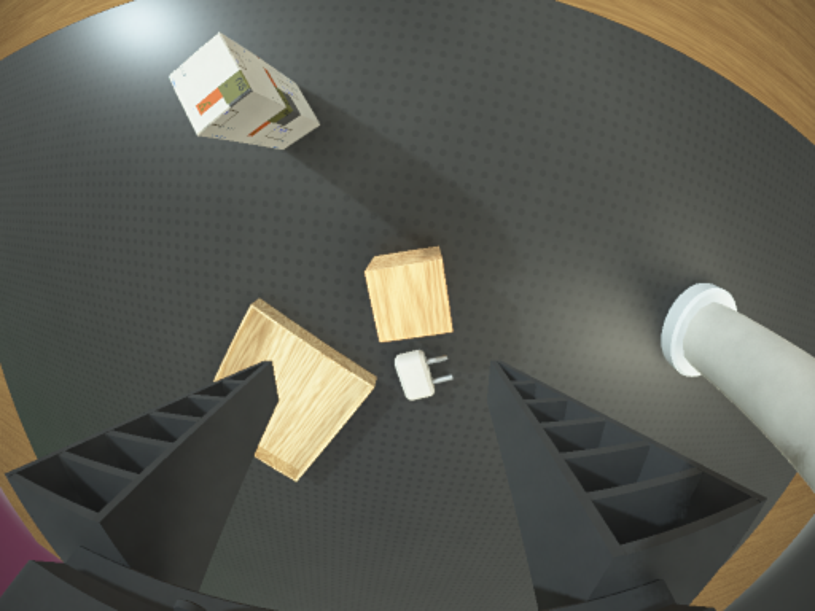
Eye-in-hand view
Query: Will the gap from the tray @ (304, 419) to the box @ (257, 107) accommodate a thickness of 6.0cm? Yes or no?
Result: Yes
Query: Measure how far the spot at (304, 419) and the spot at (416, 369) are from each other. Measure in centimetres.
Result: 12.4cm
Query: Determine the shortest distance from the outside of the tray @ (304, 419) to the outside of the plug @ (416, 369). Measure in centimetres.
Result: 2.1cm
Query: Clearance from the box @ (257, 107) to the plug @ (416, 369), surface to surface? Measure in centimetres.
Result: 18.4cm
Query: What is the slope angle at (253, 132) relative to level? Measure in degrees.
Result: 90 degrees
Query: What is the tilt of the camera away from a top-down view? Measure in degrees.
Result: 19 degrees
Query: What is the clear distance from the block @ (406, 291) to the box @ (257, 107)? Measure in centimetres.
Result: 10.7cm
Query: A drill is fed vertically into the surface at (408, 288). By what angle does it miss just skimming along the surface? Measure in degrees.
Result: 90 degrees
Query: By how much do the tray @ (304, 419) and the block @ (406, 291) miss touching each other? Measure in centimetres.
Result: 5.0cm
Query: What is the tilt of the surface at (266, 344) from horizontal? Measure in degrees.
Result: 0 degrees
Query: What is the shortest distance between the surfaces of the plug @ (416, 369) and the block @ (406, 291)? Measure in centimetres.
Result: 3.0cm
